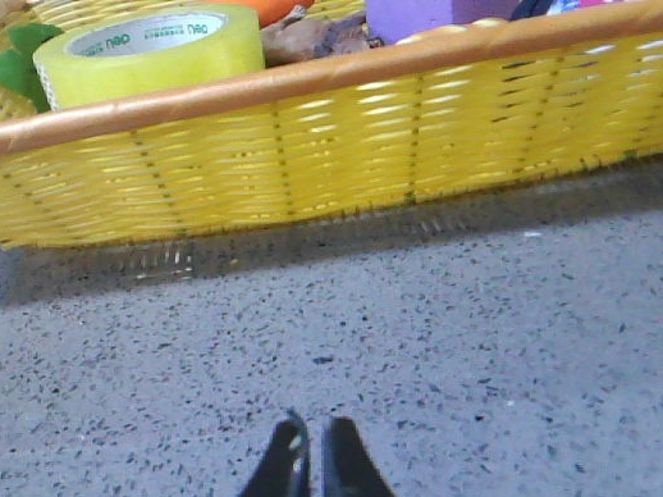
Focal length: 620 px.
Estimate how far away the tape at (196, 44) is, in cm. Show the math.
Actual size ≈ 10.7 cm
Opposite edges: (38, 72), (258, 31)
Size in pixels = √((258 - 38)² + (72 - 31)²) = 224 px
Depth = focal length × actual size / size in pixels = 620 × 10.7 / 224 = 29.6 cm
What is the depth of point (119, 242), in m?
0.263
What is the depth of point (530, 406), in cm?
17.1
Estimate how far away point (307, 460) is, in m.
0.096
